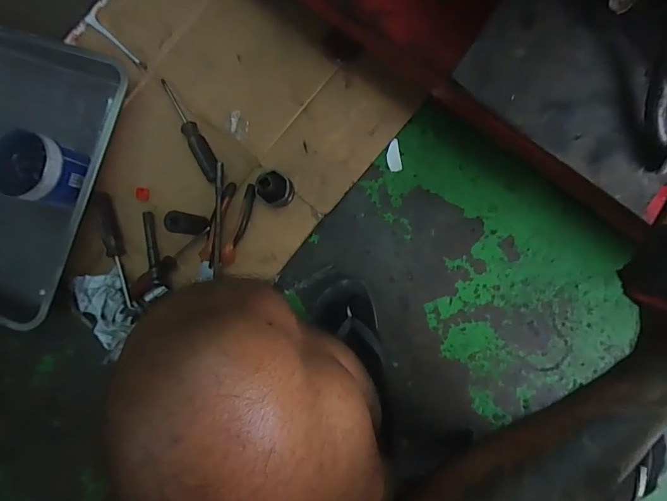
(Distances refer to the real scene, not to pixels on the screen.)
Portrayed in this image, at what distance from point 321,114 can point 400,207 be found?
191 mm

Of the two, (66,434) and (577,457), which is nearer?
(577,457)

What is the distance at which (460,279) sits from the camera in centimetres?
59.9

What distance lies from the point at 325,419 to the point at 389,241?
0.421 meters

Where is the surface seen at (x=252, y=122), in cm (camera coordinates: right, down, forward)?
(-12.8, -20.3, 62.4)

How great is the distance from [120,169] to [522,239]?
64.3cm

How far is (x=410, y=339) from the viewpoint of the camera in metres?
0.608

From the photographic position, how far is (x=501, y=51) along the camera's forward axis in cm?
42.0

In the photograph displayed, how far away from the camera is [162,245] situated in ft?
2.047

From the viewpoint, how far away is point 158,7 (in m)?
0.651

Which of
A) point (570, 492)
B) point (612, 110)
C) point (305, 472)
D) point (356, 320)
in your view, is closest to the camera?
point (305, 472)

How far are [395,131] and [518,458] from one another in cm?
47.4

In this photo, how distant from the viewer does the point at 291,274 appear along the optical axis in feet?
2.044

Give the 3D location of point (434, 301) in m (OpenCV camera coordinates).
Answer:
(0.155, 0.078, 0.603)

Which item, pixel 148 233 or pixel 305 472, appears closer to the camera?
pixel 305 472

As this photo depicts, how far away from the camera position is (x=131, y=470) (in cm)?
17.5

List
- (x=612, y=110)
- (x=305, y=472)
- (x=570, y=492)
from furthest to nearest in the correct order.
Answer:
(x=612, y=110), (x=570, y=492), (x=305, y=472)

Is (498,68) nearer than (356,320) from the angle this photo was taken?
Yes

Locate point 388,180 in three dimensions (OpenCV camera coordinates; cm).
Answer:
(8.5, -10.9, 61.4)

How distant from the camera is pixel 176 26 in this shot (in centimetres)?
65.0

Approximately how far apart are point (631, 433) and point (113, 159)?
0.727m

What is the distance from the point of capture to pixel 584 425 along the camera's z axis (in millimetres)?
274

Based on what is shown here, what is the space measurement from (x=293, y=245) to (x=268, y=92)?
0.245 meters
